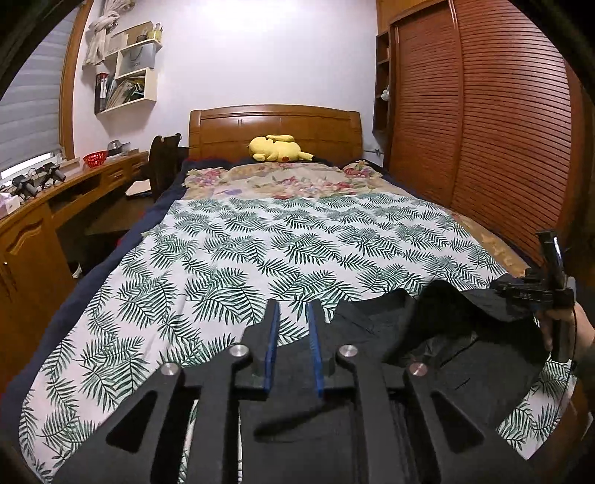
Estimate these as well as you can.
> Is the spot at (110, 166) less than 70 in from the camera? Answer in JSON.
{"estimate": true}
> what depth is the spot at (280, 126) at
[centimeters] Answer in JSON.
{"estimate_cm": 163.1}
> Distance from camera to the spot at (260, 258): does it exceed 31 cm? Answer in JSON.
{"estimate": true}
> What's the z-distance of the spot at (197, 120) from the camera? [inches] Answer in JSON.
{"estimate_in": 59.7}
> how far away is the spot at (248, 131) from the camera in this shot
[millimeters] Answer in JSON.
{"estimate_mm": 1599}
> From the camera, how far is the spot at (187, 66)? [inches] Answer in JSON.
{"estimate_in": 50.5}
